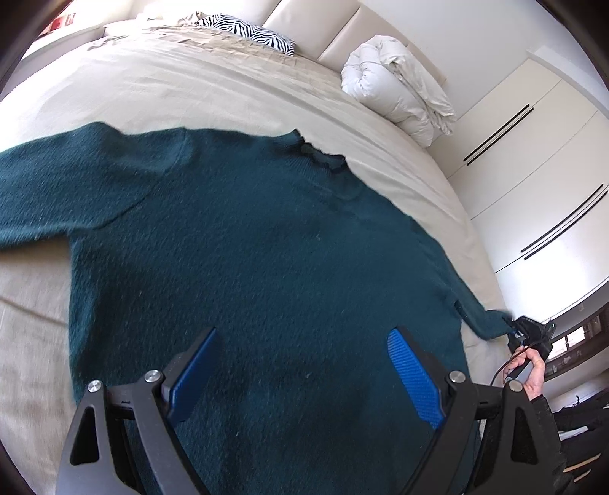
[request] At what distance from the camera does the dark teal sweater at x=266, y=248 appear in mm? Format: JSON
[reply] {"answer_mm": 183}
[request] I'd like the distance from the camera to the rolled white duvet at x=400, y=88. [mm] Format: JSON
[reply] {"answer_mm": 791}
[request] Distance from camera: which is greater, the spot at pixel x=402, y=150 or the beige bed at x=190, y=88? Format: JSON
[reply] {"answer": "spot at pixel x=402, y=150"}
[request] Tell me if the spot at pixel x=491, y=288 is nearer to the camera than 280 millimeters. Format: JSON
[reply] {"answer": false}
